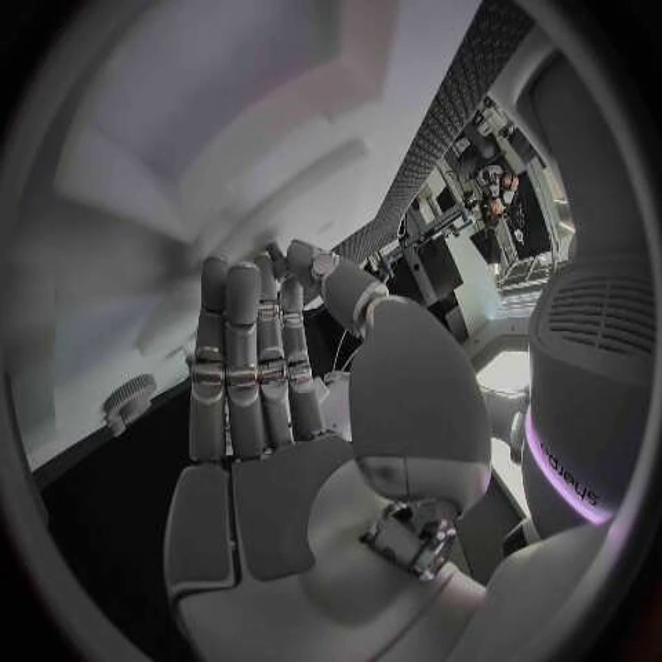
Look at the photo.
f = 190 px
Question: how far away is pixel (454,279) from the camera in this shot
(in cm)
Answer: 110.2 cm

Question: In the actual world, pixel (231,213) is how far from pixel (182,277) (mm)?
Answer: 40 mm

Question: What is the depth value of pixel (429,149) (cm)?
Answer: 13.3 cm

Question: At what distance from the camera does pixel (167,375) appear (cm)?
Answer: 18.5 cm

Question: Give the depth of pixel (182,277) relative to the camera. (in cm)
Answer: 7.7 cm

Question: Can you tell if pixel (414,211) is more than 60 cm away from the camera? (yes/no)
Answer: Yes

